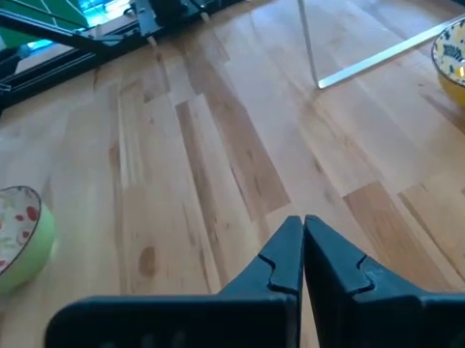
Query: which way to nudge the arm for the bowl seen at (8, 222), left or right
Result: left
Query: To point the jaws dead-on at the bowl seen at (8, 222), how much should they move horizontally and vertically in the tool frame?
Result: left by 31.6 centimeters; down by 12.0 centimeters
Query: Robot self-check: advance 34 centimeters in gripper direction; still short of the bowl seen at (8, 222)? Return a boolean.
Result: false
